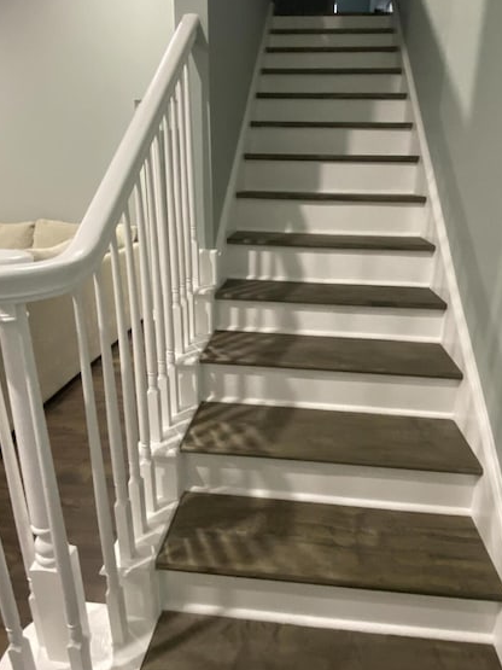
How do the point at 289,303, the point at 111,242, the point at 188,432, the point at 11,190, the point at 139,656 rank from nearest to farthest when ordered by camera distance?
the point at 111,242 < the point at 139,656 < the point at 188,432 < the point at 289,303 < the point at 11,190

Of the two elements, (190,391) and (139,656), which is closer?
(139,656)

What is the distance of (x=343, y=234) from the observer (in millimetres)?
2083

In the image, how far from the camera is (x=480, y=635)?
1.26m

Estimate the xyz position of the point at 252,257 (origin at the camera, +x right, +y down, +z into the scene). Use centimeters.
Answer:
(1, -30, 198)

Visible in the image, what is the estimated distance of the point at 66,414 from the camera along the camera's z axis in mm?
2503

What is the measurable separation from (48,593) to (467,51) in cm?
189

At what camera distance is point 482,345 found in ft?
4.79

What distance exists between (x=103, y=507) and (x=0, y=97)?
406cm

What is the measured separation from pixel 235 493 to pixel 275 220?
112 centimetres

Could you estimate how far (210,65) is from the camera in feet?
5.33

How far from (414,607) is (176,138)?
1368 millimetres

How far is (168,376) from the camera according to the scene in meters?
1.47

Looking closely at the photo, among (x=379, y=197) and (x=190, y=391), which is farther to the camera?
(x=379, y=197)

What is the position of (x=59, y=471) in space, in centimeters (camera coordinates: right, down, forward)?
(-75, 53, 210)

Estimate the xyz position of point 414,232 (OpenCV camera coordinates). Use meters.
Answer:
(0.68, -0.43, 2.07)

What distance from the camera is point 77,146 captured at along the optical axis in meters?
4.01

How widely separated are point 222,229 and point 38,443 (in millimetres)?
1207

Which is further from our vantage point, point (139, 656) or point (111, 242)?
point (139, 656)

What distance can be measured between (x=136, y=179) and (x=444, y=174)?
1247mm

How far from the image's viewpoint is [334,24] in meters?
3.07

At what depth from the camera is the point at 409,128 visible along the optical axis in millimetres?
2268

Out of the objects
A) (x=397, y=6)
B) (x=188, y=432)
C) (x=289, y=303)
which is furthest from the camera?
(x=397, y=6)
